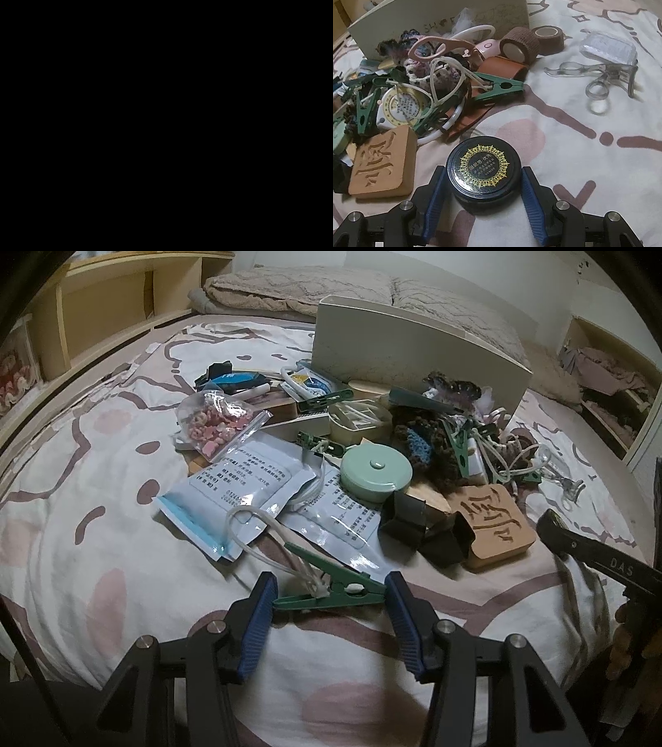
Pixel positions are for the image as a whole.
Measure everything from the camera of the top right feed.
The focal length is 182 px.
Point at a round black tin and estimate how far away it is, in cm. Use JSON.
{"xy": [484, 166], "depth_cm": 10.9}
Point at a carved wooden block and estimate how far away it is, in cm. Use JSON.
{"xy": [384, 163], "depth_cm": 13.3}
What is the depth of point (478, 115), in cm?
16.2
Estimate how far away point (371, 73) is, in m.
0.269
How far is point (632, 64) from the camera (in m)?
0.152
